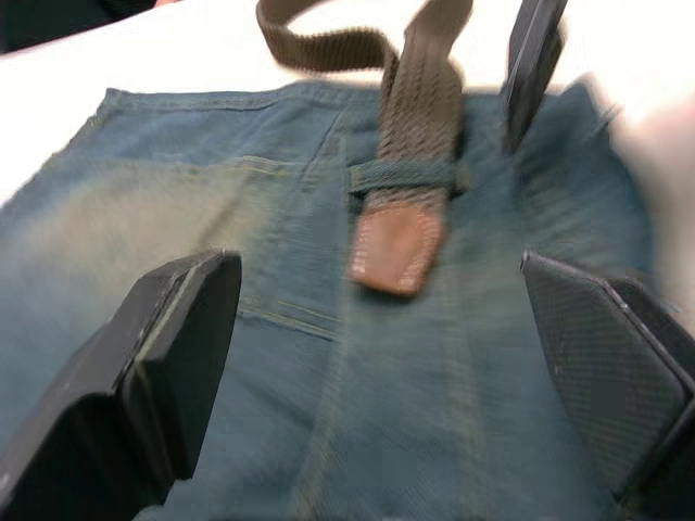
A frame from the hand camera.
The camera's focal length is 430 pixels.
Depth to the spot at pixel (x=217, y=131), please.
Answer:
That's 286 mm.
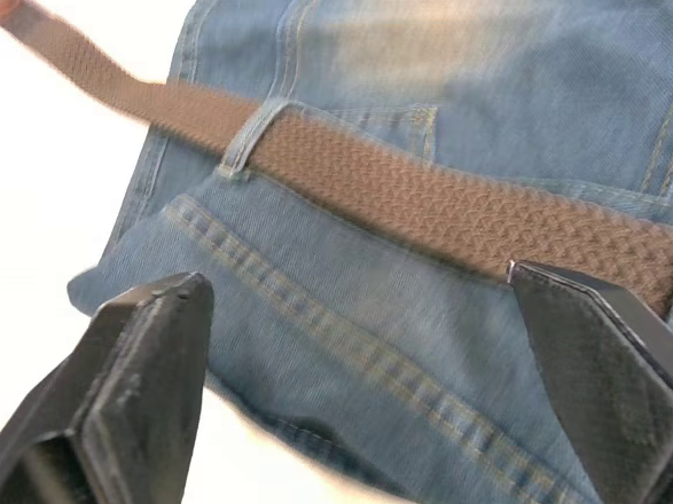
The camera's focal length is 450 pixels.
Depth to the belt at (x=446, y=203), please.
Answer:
That's 151 mm.
